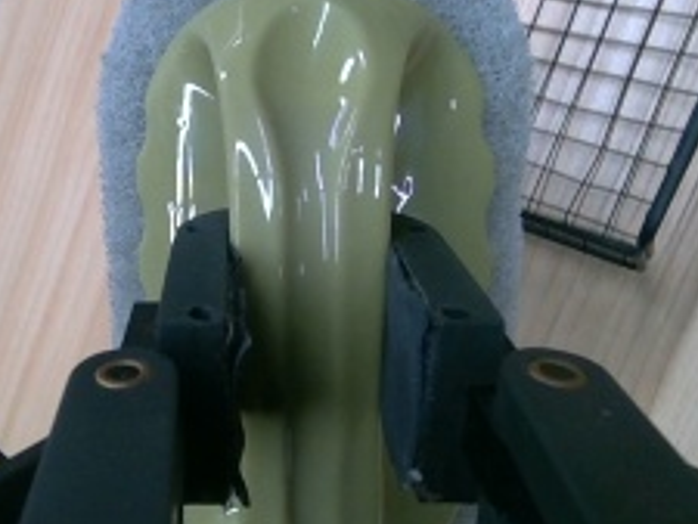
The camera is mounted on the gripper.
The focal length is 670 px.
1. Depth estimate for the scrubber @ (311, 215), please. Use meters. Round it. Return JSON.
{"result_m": 0.09}
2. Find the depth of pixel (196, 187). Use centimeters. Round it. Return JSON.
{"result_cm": 11}
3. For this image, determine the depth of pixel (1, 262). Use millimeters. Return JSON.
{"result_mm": 379}
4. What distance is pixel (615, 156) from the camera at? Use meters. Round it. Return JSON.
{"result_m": 0.26}
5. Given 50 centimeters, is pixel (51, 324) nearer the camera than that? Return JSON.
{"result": true}
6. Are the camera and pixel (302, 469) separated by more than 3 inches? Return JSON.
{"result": true}
